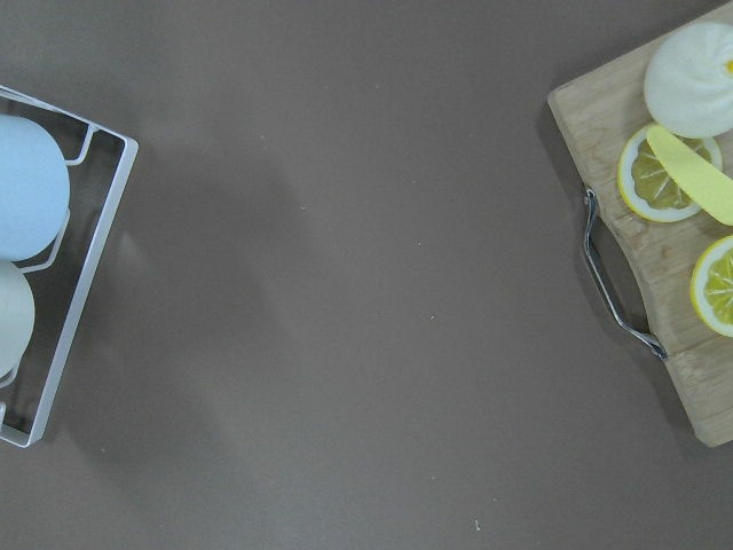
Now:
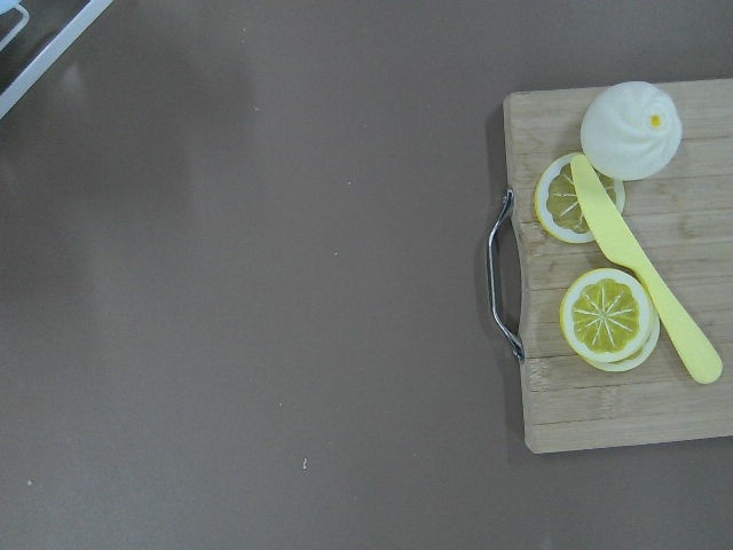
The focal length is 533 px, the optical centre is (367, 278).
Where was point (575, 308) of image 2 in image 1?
[708, 291]
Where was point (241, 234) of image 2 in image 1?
[334, 331]
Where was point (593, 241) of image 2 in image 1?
[700, 210]
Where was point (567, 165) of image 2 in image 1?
[643, 142]
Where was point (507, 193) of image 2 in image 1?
[587, 192]
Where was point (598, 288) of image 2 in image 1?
[725, 261]
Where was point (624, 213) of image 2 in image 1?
[725, 168]
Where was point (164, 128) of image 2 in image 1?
[226, 260]
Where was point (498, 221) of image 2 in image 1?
[588, 226]
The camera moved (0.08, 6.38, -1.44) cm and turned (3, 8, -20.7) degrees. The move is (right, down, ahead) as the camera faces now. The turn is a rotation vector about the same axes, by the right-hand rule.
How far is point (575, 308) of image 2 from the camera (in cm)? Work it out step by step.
Same point in image 1: (708, 291)
Lens distortion: small
Corrected for the turn = (708, 291) rotated by (-3, -8, 20.7) degrees = (586, 416)
Parallax in y = 416 - 308 = 108 px
Pixels from centre = 416 - 278 = 138 px
Depth = (focal length · move down - pixels from centre · move ahead) / parallax = (533 · 6.38 - 138 · (-1.44)) / 108 = (3400.54 - (-198.72)) / 108 = 3599.26 / 108 = 33.3 cm
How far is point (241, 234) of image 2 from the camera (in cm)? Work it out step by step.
Same point in image 1: (334, 331)
Lens distortion: small
Corrected for the turn = (334, 331) rotated by (-3, -8, 20.7) degrees = (237, 331)
Parallax in y = 331 - 234 = 97 px
Pixels from centre = 331 - 278 = 53 px
Depth = (focal length · move down - pixels from centre · move ahead) / parallax = (533 · 6.38 - 53 · (-1.44)) / 97 = (3400.54 - (-76.32)) / 97 = 3476.86 / 97 = 35.8 cm
